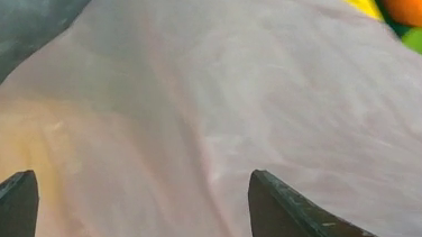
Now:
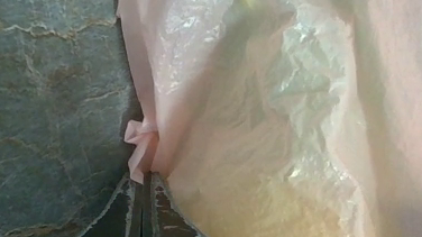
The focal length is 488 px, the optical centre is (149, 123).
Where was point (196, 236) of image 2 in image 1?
on the gripper
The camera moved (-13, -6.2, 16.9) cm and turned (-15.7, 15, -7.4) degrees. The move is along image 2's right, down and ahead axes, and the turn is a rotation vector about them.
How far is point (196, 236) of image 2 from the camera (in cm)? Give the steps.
Match in image 1: it moves with the camera, so can't triangulate
Depth by eye ≈ 9.7 cm
